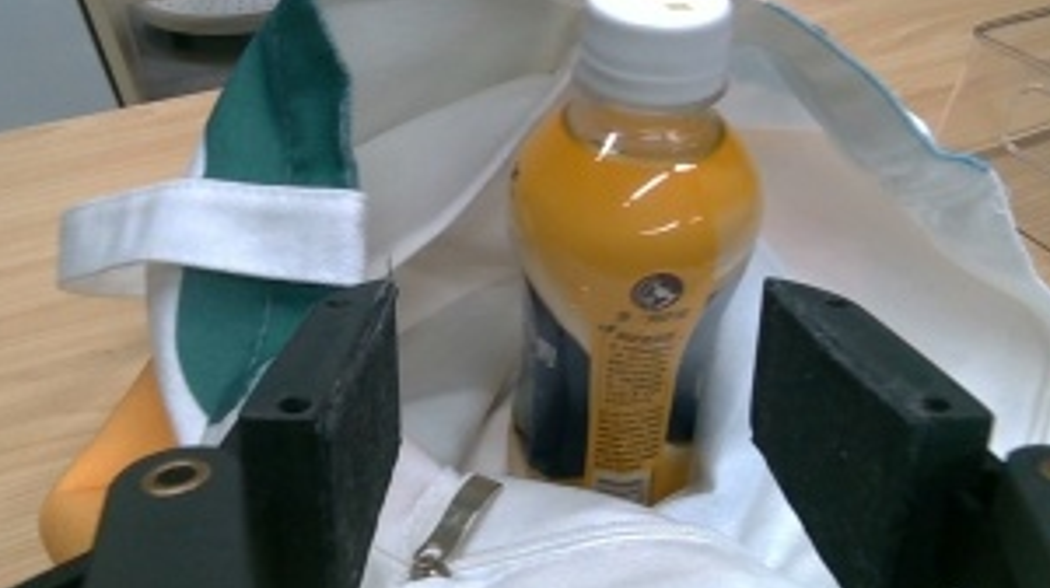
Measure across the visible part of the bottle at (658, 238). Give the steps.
Physical size: about 5.4 cm
Edge pixels: (512, 200), (746, 261)
Size in the image = sqrt((746 - 512)^2 + (261 - 200)^2) = 242 px
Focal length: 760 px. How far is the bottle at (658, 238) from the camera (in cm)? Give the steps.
Depth = focal length * physical size / size in the image = 760 * 5.4 / 242 = 17.0 cm
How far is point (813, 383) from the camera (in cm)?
8.7
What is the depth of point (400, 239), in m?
0.237
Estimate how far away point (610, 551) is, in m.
0.170
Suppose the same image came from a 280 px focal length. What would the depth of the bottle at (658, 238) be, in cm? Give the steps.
Depth = focal length * physical size / size in the image = 280 * 5.4 / 242 = 6.2 cm
